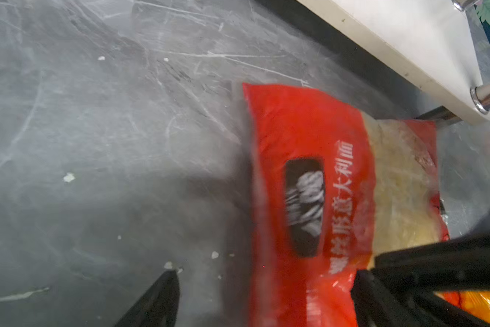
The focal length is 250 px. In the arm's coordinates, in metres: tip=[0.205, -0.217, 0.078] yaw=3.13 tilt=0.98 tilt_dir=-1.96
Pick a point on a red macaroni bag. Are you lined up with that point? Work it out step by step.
Red macaroni bag: pixel (346, 187)
Spot straight below the gripper: (211, 277)
Error right in the picture ≈ 0.064 m
Error up in the picture ≈ 0.047 m
Picture right, in the arm's axes = (cos(yaw), sin(yaw)) = (cos(3.13), sin(3.13)) = (-1.000, 0.012)
Picture up, in the arm's axes = (-sin(yaw), cos(yaw)) = (-0.012, -1.000)
Move = error right × picture right + error up × picture up = 0.064 × (-1.000, 0.012) + 0.047 × (-0.012, -1.000) = (-0.065, -0.046) m
Goal = tip + move = (0.205, -0.217) + (-0.065, -0.046) = (0.140, -0.263) m
Length of the move = √((-0.065)² + (-0.046)²) = 0.080 m
Lined up (within 0.02 m)? 0.080 ≥ 0.02, so no
